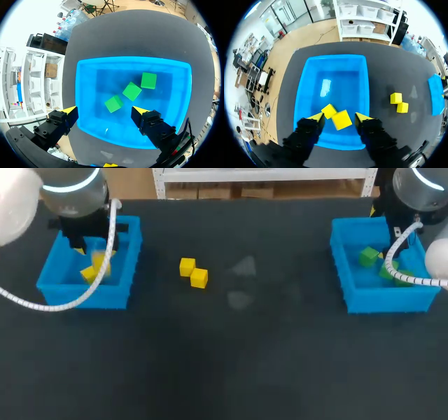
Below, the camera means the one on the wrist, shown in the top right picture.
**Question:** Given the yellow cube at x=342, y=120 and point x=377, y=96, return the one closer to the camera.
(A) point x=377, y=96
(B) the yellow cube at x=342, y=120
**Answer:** (B)

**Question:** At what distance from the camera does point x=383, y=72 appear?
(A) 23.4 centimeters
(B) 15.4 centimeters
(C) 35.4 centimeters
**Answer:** (A)

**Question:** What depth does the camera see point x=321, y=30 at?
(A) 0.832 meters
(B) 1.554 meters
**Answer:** (B)

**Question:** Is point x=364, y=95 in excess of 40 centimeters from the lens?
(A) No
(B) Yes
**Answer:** (A)

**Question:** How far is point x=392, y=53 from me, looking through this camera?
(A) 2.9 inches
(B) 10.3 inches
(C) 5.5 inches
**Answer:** (B)

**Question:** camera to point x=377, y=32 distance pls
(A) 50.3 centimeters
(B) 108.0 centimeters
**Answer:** (B)

